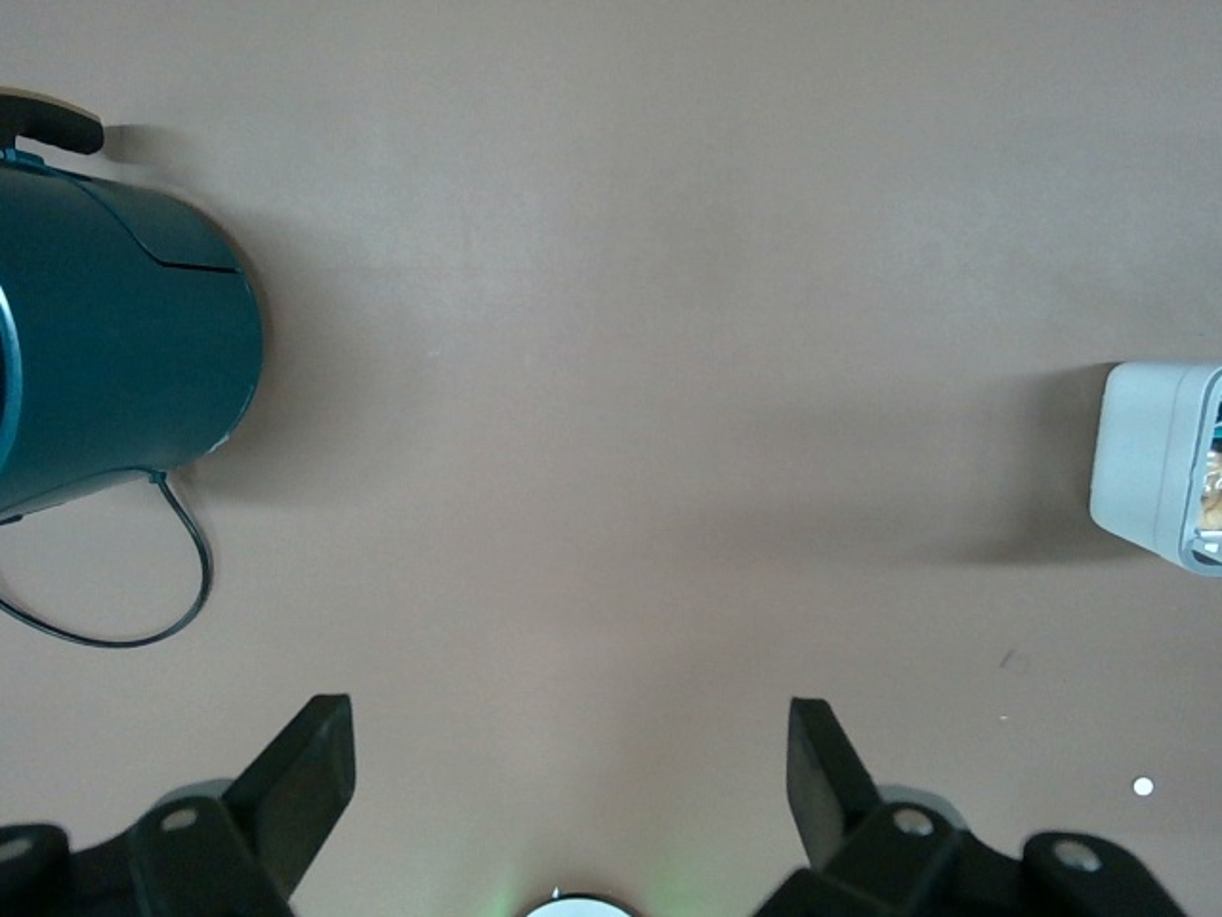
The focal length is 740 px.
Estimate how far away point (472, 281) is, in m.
0.60
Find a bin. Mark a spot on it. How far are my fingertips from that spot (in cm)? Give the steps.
Where the fingertips would meet: pixel (570, 746), depth ≈ 16.4 cm
Bin: pixel (1156, 488), depth ≈ 53.6 cm
Forward = object depth - fingertip depth = 53.6 - 16.4 = 37.2 cm
Right of the fingertips ≈ 40.4 cm
Down from the fingertips ≈ -4.7 cm
Straight-line distance = √(forward² + right² + down²) = √(37.2² + 40.4² + (-4.7)²) = 55.1 cm
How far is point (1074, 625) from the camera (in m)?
0.65
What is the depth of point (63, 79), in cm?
57.5
